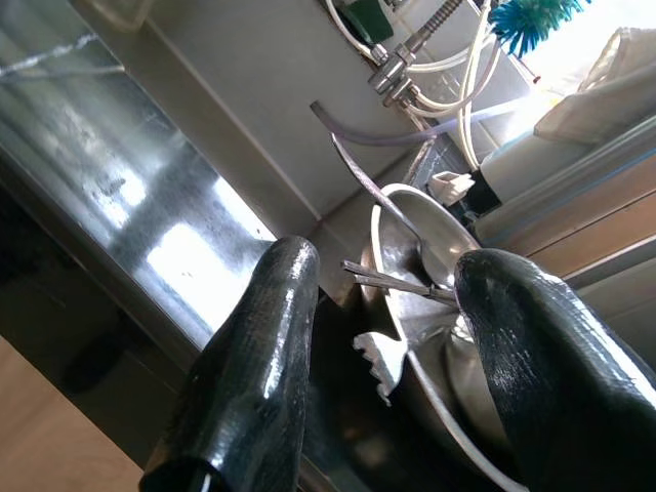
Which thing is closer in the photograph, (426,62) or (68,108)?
(68,108)

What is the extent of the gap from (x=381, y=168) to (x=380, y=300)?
0.412 metres

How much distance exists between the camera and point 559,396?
62 millimetres

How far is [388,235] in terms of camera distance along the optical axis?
0.264 m

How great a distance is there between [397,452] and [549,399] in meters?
0.135

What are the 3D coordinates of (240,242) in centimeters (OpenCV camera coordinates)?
(-3.9, 0.1, 18.2)

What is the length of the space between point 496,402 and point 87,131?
16.4 centimetres

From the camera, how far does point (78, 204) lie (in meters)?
0.139

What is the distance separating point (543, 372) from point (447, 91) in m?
0.539

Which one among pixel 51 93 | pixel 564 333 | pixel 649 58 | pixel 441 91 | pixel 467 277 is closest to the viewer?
pixel 564 333

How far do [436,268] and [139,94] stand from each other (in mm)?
220

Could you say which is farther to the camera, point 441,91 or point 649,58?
point 441,91

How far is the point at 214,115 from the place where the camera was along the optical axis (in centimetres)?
62.6

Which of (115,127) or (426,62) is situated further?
(426,62)

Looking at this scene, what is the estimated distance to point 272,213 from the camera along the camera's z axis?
600 millimetres

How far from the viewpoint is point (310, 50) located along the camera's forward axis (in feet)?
1.840

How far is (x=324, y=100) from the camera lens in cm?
58.5

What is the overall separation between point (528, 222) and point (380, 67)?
0.719ft

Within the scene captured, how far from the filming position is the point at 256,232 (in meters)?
0.194

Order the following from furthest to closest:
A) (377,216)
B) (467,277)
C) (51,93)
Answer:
(377,216) > (51,93) > (467,277)

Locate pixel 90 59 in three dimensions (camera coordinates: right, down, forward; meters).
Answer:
(-0.103, -0.078, 0.176)

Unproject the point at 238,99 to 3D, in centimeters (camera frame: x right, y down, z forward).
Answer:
(-14.1, -21.7, 63.4)

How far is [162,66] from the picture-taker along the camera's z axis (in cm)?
60.2
